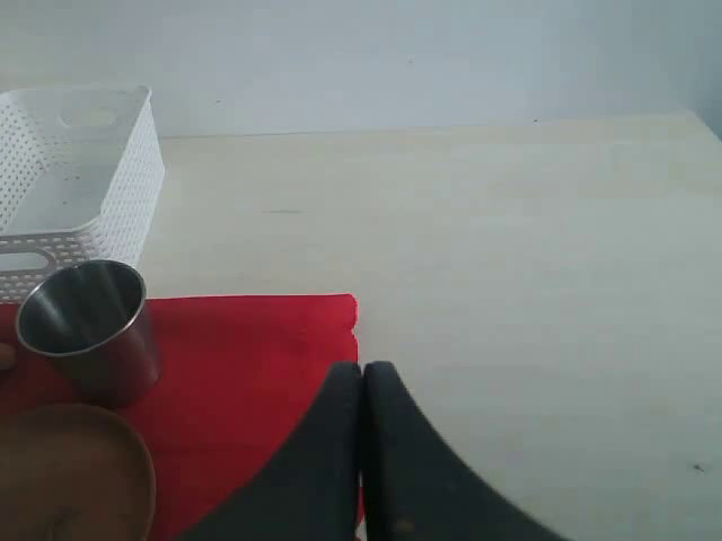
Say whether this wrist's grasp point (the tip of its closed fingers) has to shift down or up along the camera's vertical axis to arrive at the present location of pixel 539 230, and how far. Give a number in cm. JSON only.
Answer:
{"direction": "up", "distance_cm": 5.0}

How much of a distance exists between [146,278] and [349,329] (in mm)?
187

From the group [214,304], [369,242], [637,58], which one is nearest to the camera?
[214,304]

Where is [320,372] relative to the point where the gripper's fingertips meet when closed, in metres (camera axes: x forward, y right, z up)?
(0.277, -0.028, -0.055)

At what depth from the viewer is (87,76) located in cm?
57.9

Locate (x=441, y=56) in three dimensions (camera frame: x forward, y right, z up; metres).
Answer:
(0.572, 0.085, 0.197)

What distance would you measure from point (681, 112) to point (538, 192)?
229 millimetres

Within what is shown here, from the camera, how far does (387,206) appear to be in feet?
1.770

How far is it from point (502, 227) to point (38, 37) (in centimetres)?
48.4

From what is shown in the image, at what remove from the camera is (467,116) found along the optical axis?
0.627m

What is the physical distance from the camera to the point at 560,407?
15.13 inches

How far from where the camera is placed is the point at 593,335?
0.426m

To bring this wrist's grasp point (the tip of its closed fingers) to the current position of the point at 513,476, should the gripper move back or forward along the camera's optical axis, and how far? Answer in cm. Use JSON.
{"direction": "forward", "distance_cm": 23.2}

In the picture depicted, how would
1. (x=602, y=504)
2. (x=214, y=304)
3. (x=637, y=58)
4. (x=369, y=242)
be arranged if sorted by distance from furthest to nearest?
(x=637, y=58), (x=369, y=242), (x=214, y=304), (x=602, y=504)

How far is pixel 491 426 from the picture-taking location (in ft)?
1.233

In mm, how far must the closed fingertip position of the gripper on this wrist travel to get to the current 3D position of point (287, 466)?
45

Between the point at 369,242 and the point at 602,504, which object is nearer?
the point at 602,504

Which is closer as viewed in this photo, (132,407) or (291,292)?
(132,407)

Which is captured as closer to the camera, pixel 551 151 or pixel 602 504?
pixel 602 504

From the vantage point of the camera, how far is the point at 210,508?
1.092 ft

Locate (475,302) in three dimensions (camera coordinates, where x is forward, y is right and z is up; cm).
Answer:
(45.2, 9.5, -4.4)

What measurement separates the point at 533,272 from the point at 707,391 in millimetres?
149

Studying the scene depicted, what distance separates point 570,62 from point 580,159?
101 mm

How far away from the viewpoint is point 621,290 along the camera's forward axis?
0.456m

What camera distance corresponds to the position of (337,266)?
1.588 ft

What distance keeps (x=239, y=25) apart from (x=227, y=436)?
385 mm

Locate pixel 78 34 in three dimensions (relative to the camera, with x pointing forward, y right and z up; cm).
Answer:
(54.7, -27.3, 20.9)
